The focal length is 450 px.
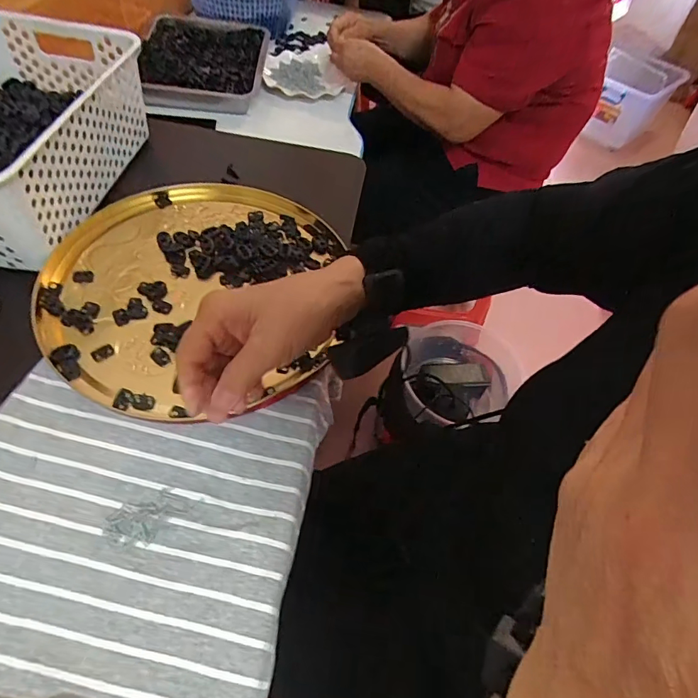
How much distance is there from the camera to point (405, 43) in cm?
103.3

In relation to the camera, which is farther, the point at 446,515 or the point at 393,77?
the point at 393,77

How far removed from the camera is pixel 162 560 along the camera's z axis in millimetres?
307

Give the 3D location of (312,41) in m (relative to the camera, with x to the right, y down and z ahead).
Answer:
(-0.088, -0.734, 1.066)

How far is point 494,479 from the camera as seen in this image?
504mm

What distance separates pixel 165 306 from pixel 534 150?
80.3 centimetres

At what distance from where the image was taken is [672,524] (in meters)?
0.081

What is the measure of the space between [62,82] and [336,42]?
0.529 metres

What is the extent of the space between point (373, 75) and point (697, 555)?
39.75 inches

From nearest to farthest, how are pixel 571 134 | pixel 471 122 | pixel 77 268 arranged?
pixel 77 268, pixel 471 122, pixel 571 134

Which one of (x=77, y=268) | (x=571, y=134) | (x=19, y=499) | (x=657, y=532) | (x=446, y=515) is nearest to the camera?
(x=657, y=532)

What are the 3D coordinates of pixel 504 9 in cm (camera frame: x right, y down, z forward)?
(24.3, -53.4, 70.1)

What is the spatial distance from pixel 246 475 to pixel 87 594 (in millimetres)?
123

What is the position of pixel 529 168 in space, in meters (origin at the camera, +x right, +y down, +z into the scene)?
(0.376, -0.376, 0.928)

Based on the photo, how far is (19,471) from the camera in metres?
0.332

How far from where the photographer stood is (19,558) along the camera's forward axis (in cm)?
29.9

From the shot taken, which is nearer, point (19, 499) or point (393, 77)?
point (19, 499)

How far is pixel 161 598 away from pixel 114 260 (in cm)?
32.5

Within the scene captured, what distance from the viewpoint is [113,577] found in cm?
29.7

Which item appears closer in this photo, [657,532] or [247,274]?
[657,532]

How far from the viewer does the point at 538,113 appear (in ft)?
2.686

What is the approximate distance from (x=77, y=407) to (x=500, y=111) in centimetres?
80.9

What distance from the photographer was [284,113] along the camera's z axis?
845 millimetres
